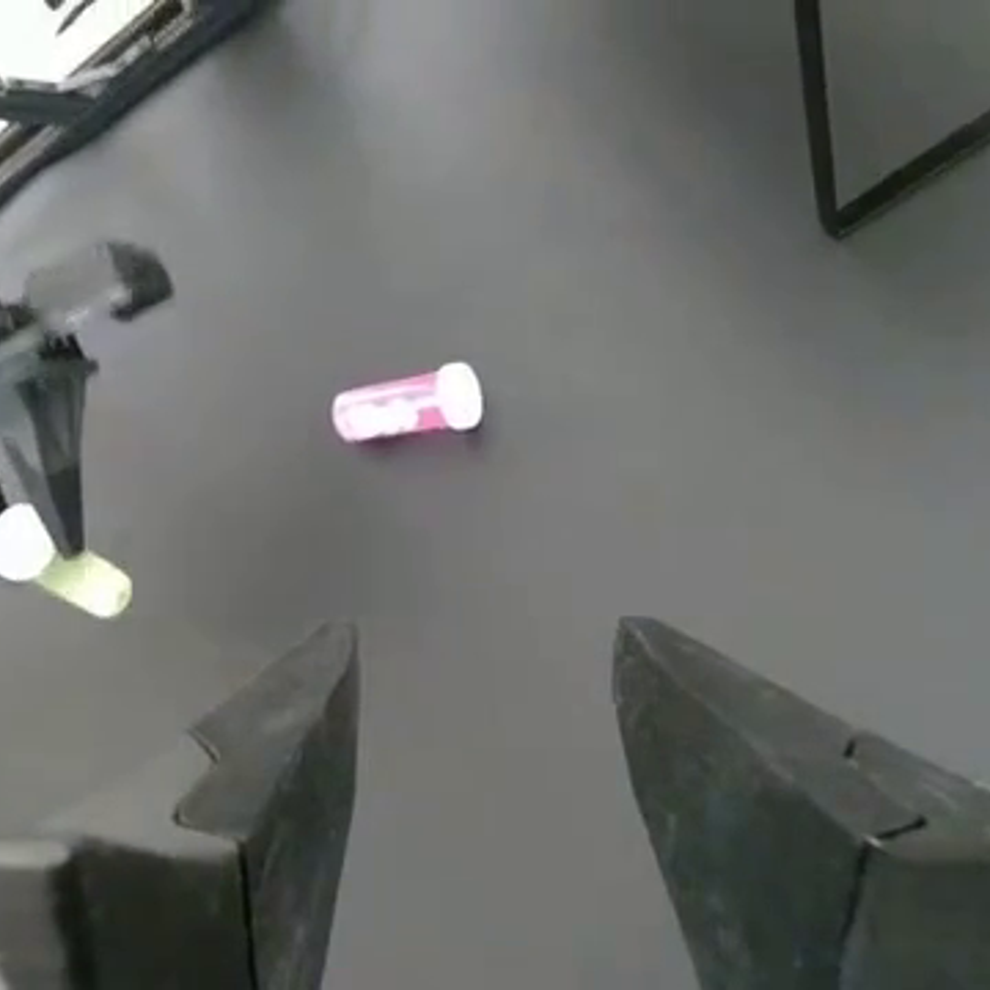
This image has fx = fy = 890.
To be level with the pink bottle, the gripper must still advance 27 cm.
